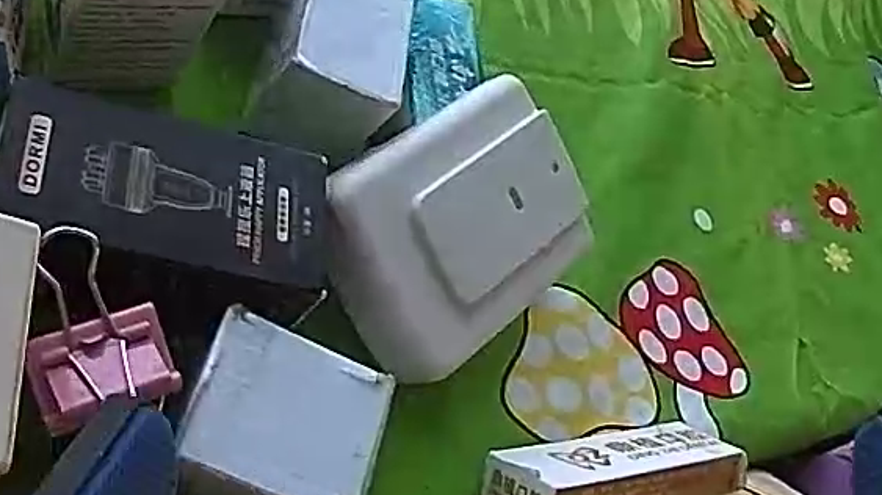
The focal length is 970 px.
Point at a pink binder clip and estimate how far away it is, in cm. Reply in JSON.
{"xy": [97, 350], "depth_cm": 18.7}
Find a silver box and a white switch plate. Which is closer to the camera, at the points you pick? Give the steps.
Silver box: at (284, 431), depth ≈ 20.4 cm
White switch plate: at (462, 218), depth ≈ 26.6 cm
Depths: 20.4 < 26.6
Closer: silver box
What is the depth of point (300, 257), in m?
0.224
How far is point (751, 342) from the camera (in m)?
0.366
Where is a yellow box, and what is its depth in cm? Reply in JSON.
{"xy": [614, 476], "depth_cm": 25.2}
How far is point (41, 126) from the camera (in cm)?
19.9
